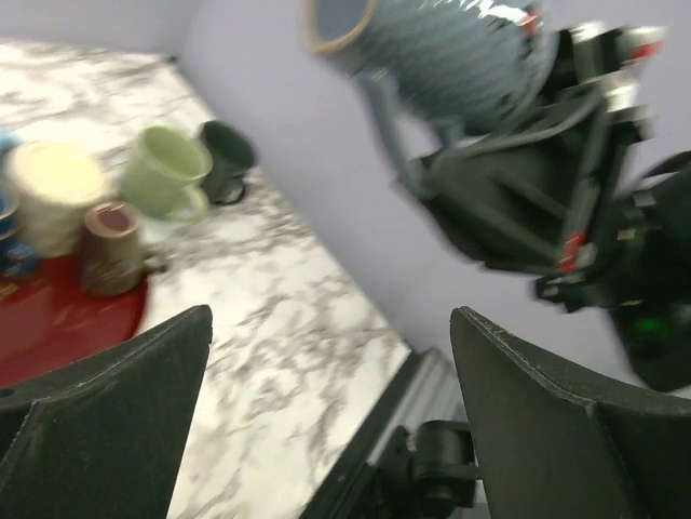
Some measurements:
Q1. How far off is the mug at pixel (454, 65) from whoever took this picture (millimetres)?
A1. 164 millimetres.

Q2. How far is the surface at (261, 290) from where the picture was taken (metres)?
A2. 0.600 metres.

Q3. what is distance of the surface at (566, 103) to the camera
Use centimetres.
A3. 21.8 centimetres.

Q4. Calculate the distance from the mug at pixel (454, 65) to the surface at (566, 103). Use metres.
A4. 0.091 metres.

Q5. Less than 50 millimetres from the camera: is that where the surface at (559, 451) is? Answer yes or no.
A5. No.

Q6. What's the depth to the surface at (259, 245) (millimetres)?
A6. 648 millimetres.

